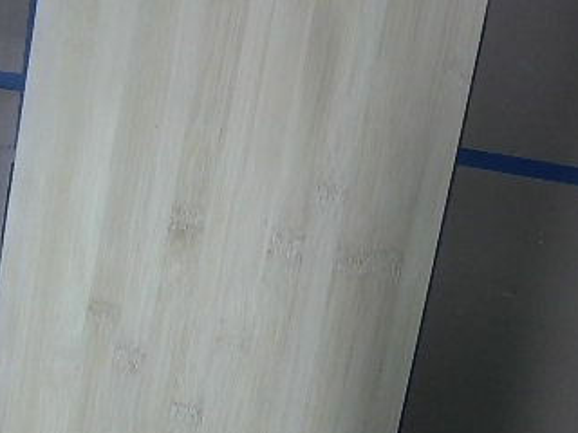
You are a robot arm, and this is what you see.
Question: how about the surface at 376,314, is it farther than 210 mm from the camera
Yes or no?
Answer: Yes

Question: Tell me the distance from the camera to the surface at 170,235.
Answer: Around 474 mm

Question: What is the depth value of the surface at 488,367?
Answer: Around 491 mm

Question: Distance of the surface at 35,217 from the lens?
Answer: Around 476 mm

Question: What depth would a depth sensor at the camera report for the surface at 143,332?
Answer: Around 482 mm

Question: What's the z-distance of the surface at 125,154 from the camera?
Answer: Around 469 mm

